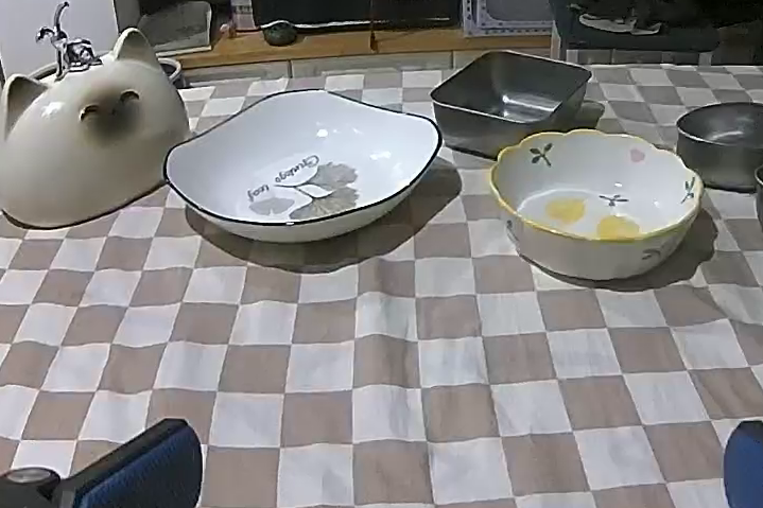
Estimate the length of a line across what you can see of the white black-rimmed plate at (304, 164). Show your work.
True size: about 19.1 cm
Edge pixels: (167, 166), (426, 166)
Apparent size = 426 - 167 = 259 px
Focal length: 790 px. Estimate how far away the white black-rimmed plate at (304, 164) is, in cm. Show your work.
Depth = focal length * true size / apparent size = 790 * 19.1 / 259 = 58.3 cm
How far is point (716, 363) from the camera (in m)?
0.439
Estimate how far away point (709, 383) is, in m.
0.424
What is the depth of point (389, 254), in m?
0.530
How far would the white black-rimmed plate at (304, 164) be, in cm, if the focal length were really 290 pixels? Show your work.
Depth = focal length * true size / apparent size = 290 * 19.1 / 259 = 21.4 cm
